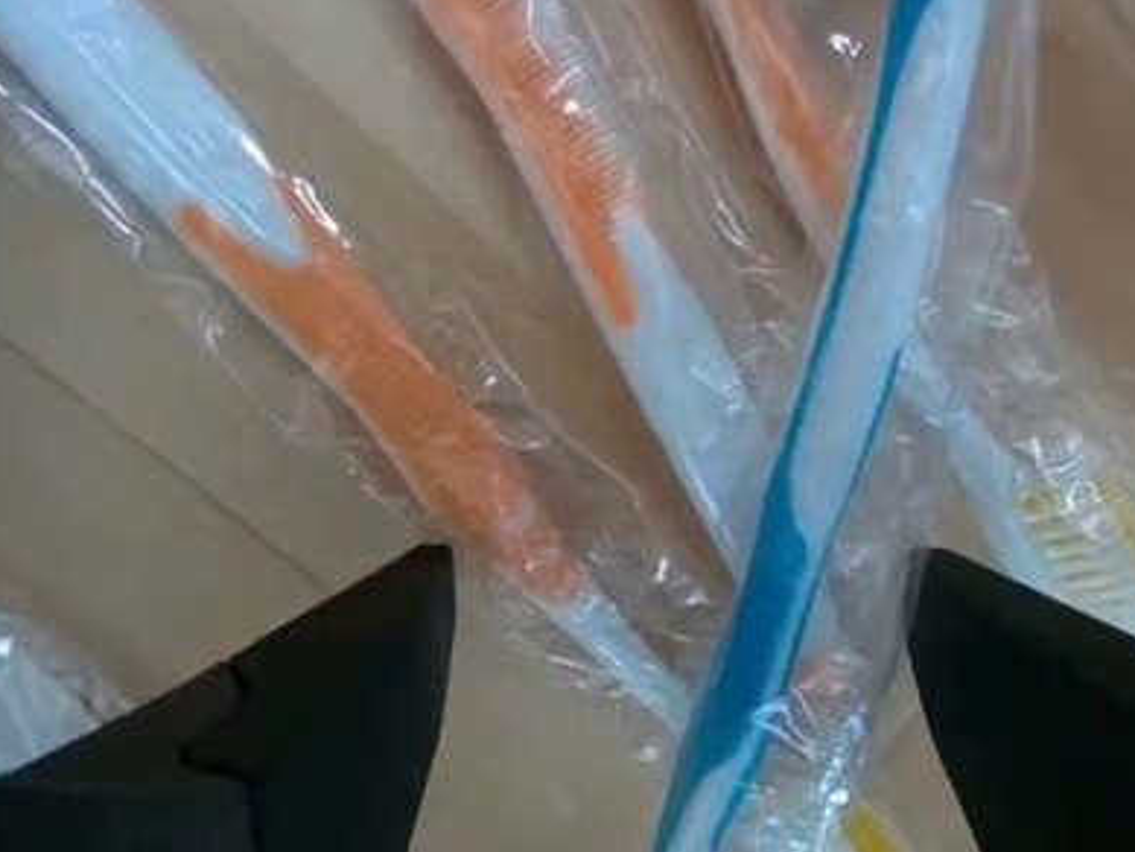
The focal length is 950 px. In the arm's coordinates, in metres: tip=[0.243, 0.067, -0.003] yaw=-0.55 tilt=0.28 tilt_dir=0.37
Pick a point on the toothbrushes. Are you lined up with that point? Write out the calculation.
Toothbrushes: pixel (830, 450)
Where the gripper would land: (660, 557)
Error right in the picture: about 0.013 m
Error up in the picture: about 0.016 m
Picture right, in the arm's axes = (cos(yaw), sin(yaw)) = (cos(-0.55), sin(-0.55)) = (0.853, -0.523)
Picture up, in the arm's axes = (-sin(yaw), cos(yaw)) = (0.523, 0.853)
Move = error right * picture right + error up * picture up = 0.013 * (0.853, -0.523) + 0.016 * (0.523, 0.853) = (0.019, 0.007) m
Goal = tip + move = (0.243, 0.067) + (0.019, 0.007) = (0.262, 0.074) m
Distance to move = sqrt(0.019^2 + 0.007^2) = 0.02025 m
Lined up (within 0.02 m)? 0.02025 >= 0.02, so no
